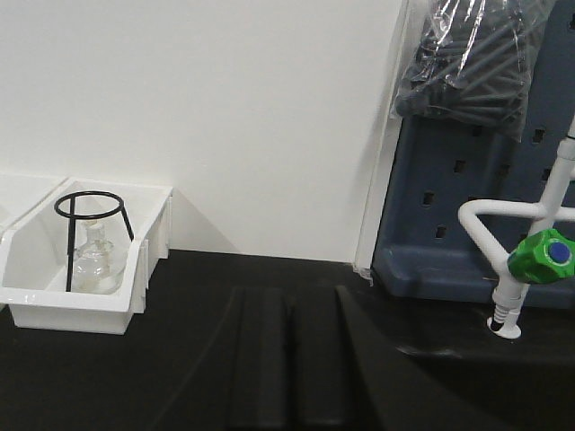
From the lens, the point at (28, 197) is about 68.2 cm away.
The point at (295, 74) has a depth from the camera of 64.2 cm.
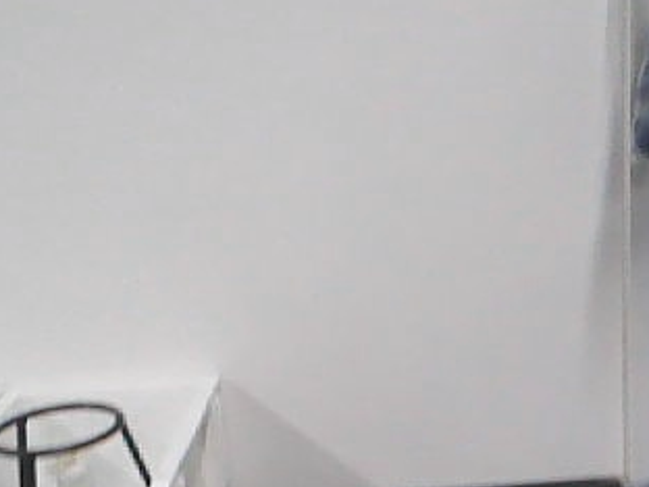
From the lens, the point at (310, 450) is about 80.5 cm away.
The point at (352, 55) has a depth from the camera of 73.1 cm.
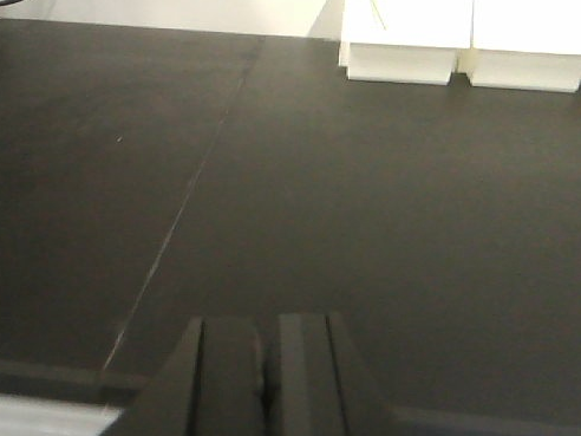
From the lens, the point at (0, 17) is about 95.7 cm away.
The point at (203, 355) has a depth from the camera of 10.2 cm.
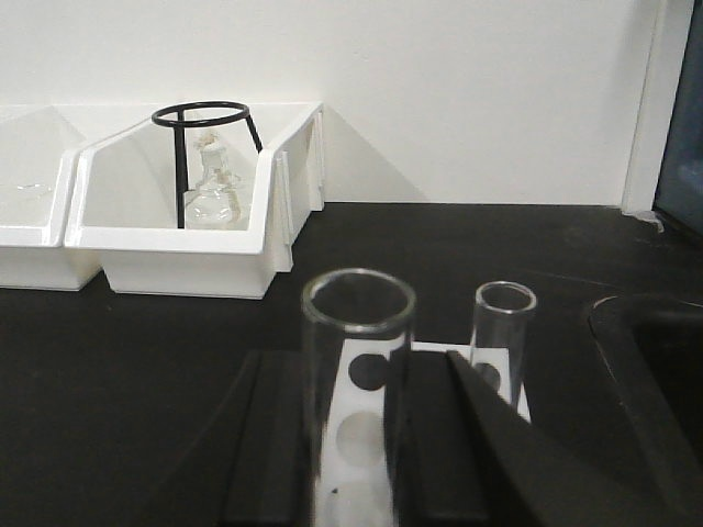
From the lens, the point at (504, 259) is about 47.4 cm away.
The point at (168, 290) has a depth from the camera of 43.6 cm.
